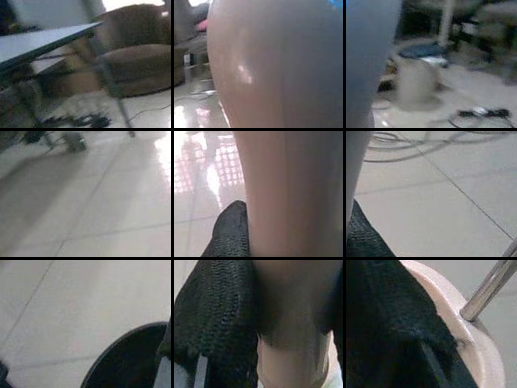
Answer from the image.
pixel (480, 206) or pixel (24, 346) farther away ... Pixel (480, 206).
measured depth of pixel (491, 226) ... 103.8 cm.
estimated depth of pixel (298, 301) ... 6.7 cm.
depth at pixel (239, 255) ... 6.7 cm.
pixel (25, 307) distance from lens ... 103.2 cm.
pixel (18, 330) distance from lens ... 97.0 cm.
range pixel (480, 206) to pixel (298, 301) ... 127.7 cm.
